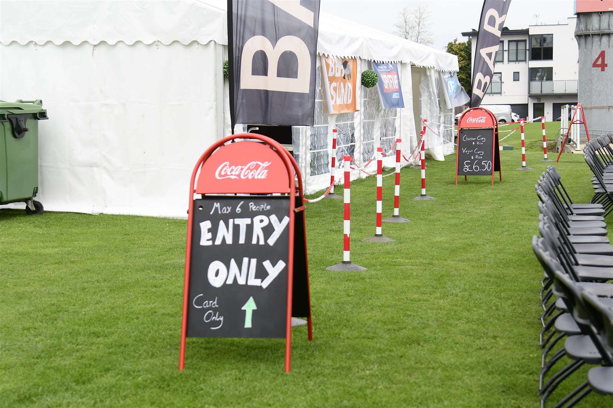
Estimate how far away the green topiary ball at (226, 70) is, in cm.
1006.6
